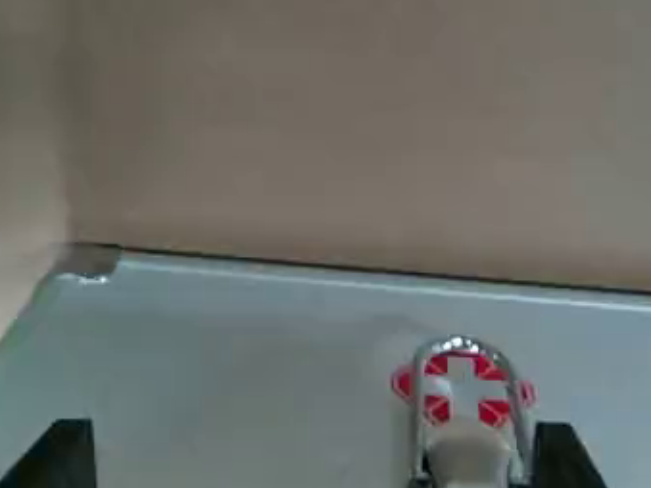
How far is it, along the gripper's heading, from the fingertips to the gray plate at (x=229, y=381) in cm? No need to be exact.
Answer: 3 cm
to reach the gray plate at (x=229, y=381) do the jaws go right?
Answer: no
